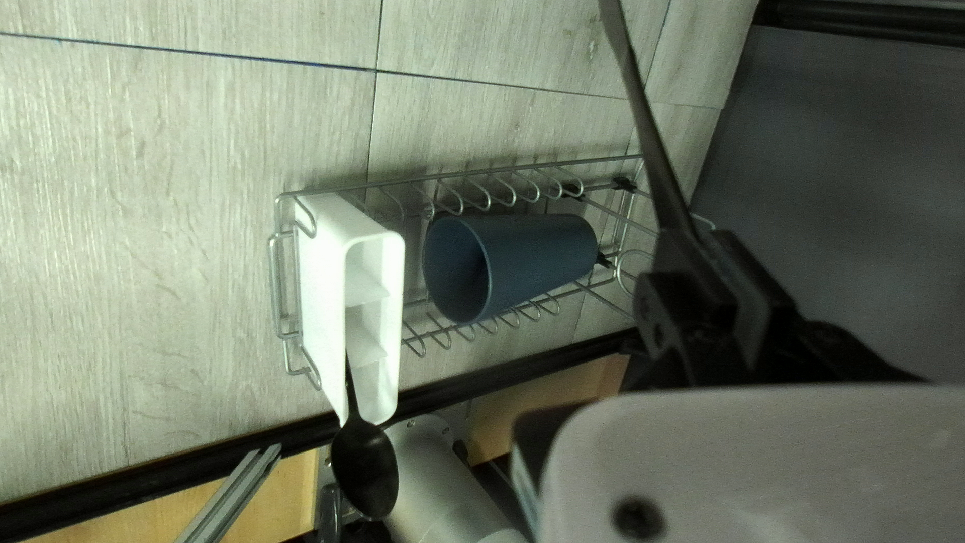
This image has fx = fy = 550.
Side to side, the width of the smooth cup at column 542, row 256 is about 78 millimetres.
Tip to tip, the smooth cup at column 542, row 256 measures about 158 millimetres.
